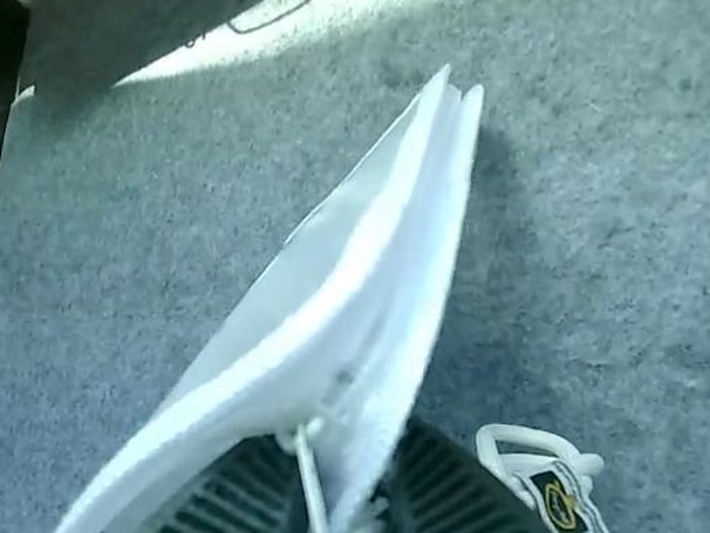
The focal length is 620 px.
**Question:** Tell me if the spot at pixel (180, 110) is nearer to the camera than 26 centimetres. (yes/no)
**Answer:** No.

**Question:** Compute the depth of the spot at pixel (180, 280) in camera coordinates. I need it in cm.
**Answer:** About 38.9 centimetres.

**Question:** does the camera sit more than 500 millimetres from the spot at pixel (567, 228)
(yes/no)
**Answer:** No.

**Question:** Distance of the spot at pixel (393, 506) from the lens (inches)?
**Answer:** About 4.1 inches.

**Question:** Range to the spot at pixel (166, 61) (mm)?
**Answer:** About 447 millimetres.

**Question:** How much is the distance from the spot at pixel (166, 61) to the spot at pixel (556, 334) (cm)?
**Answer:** About 34.2 centimetres.

